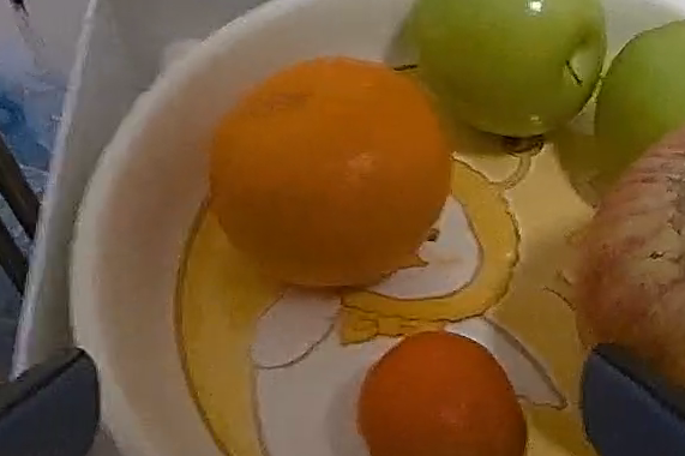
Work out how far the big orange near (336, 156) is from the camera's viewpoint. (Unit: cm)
Approximately 19.6 centimetres
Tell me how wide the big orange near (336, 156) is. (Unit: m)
Approximately 0.056 metres
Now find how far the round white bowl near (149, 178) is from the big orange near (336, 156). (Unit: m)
Approximately 0.053 metres
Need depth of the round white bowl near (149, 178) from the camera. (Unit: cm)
Approximately 22.0 centimetres
